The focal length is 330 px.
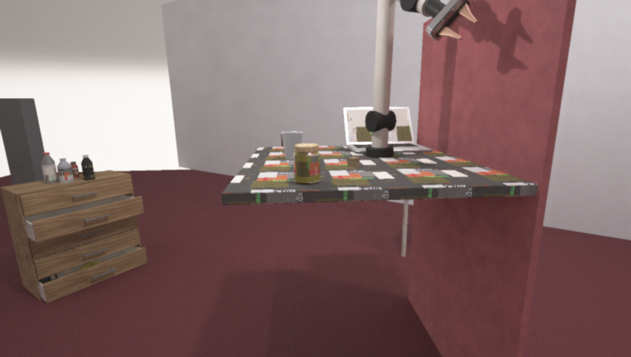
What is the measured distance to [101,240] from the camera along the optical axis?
2.001 metres

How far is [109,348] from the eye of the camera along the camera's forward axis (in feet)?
4.697

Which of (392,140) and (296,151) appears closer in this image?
(296,151)

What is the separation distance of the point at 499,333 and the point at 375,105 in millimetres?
809

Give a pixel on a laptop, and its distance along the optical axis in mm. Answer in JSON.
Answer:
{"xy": [396, 137], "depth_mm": 1514}

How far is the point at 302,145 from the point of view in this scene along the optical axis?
81.0 centimetres

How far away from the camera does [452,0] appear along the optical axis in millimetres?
872

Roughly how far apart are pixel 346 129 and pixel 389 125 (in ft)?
1.164

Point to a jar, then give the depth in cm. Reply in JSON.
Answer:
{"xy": [306, 163], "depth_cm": 79.7}

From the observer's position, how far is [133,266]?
2.116 m

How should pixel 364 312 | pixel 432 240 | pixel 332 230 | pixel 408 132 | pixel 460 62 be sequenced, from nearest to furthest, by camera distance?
pixel 460 62, pixel 432 240, pixel 408 132, pixel 364 312, pixel 332 230

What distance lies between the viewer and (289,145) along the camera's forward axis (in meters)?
1.171

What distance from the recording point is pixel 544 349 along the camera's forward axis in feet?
4.563

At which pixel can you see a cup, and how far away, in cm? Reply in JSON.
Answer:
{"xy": [290, 143], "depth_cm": 116.7}

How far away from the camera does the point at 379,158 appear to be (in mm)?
1191

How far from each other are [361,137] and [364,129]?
0.136 feet

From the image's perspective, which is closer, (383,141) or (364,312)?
(383,141)

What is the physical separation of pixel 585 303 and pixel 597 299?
10.0cm

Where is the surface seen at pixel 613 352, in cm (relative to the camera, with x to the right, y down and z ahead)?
(123.4, 72.2, 136.9)

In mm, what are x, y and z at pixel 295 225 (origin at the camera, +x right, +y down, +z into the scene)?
(-176, 405, 2837)
